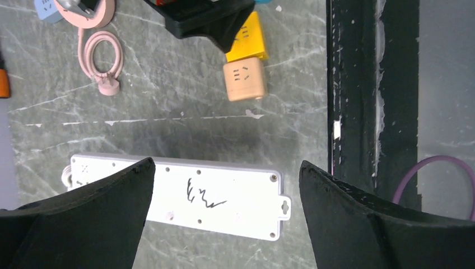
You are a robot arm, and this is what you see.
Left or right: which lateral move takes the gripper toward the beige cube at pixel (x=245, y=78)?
Right
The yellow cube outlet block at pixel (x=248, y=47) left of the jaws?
No
